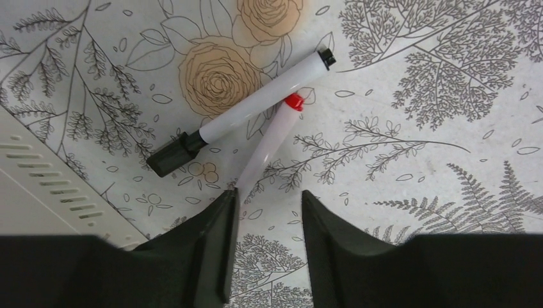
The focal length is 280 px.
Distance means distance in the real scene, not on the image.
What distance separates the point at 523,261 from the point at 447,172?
0.131m

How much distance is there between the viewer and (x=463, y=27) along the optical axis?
113 millimetres

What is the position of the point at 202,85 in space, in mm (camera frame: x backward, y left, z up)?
(-132, 34, 35)

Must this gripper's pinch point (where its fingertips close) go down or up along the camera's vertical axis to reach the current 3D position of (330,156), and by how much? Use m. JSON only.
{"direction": "up", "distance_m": 0.019}

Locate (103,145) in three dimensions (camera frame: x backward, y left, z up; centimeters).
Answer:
(-15.2, 9.4, 0.6)

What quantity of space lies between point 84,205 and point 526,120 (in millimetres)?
236

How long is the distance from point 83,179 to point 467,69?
212 mm

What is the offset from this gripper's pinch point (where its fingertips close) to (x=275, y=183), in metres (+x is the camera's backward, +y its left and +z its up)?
(-0.007, -0.004, 0.004)

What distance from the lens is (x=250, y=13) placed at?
0.116m

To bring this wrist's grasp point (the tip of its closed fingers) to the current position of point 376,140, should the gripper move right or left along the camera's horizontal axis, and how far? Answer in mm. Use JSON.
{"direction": "right", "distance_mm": 55}

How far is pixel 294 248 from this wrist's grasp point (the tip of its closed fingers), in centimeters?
5.4

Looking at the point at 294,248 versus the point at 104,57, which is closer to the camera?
the point at 104,57

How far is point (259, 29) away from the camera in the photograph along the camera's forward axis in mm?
119

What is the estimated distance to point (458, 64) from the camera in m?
0.121

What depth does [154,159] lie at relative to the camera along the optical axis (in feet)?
0.454

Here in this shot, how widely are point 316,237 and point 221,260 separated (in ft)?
0.111

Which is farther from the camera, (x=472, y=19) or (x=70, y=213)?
(x=70, y=213)

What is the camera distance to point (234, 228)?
0.414 feet

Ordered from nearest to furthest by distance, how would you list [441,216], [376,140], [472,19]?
[472,19] → [376,140] → [441,216]

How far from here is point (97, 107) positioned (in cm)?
14.1

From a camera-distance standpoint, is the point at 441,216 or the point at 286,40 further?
the point at 441,216

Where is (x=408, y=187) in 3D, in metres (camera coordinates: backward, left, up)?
(-0.153, -0.075, -0.017)

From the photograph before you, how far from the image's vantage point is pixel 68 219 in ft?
0.480

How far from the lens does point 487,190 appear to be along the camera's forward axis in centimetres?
15.0

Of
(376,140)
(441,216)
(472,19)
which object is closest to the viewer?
(472,19)

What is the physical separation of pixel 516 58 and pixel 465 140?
0.133 ft

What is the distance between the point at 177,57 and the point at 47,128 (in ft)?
0.287
